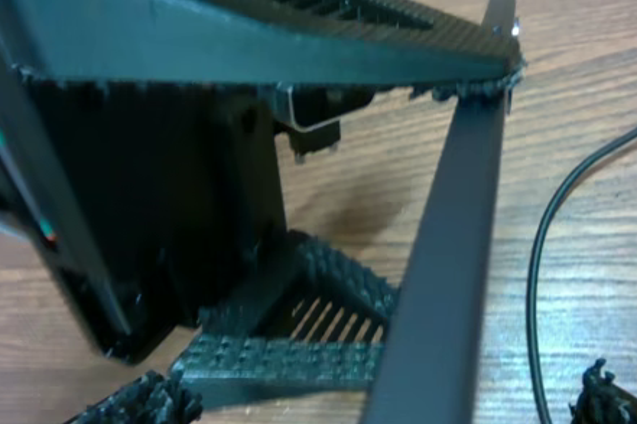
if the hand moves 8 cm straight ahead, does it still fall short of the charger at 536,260 Yes
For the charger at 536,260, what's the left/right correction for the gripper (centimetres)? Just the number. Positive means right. 8.0
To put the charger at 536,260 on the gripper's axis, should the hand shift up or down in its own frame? down
